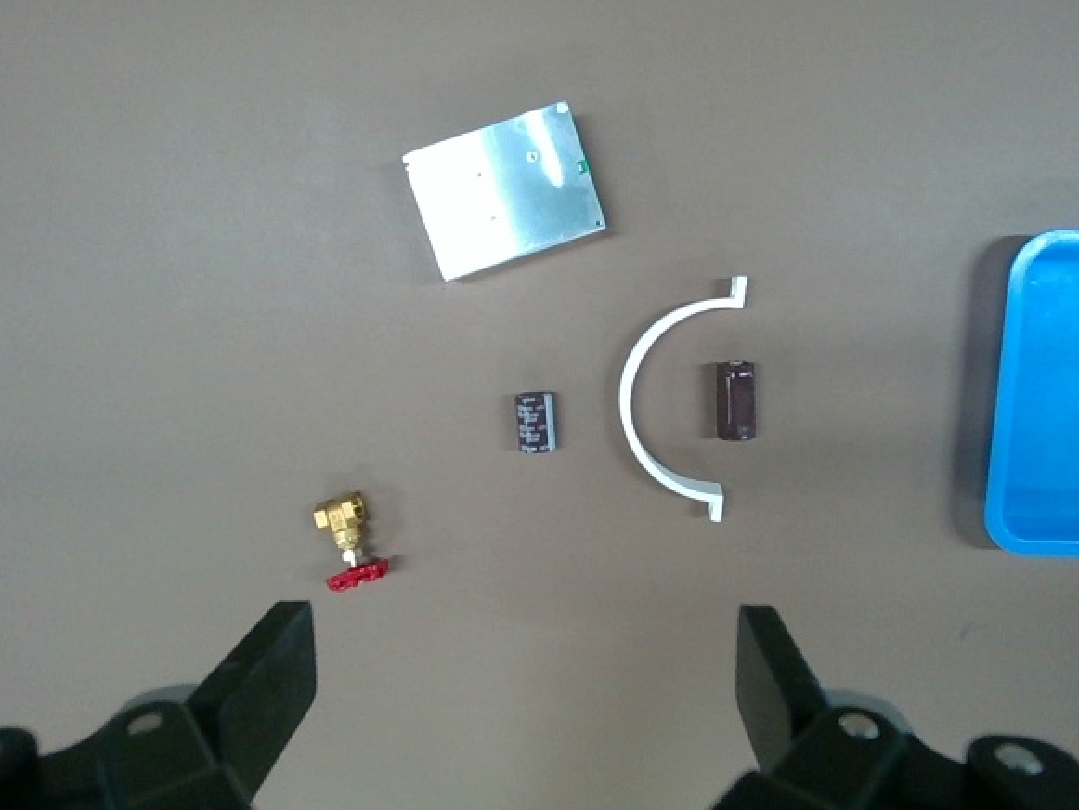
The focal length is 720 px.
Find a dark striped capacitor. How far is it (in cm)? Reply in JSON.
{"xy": [539, 422], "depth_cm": 57.5}
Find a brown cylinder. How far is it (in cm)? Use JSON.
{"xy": [736, 398], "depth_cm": 57.1}
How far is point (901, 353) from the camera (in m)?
0.594
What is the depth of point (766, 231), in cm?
58.1
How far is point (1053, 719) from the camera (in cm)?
63.6
